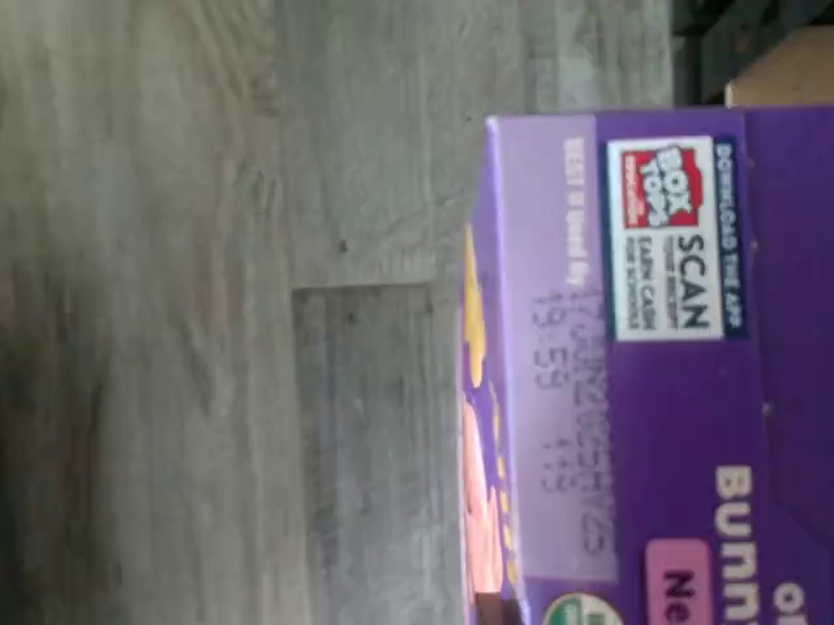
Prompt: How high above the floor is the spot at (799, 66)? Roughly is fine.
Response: Relative to the floor, the height of the spot at (799, 66) is 8 centimeters.

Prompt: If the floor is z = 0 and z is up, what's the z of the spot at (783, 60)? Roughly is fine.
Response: The spot at (783, 60) is 8 centimeters above the floor.

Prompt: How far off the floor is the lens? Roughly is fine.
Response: The camera is 46 centimeters above the floor.

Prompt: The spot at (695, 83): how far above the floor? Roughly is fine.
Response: The spot at (695, 83) is 3 centimeters above the floor.

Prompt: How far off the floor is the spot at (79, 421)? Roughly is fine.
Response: Measured up from the floor, the spot at (79, 421) is at 0 centimeters.

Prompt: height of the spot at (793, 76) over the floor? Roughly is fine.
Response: Measured up from the floor, the spot at (793, 76) is at 8 centimeters.

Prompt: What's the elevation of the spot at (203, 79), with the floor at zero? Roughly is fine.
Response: Measured up from the floor, the spot at (203, 79) is at 0 centimeters.

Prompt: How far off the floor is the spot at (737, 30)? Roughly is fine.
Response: The spot at (737, 30) is 9 centimeters above the floor.

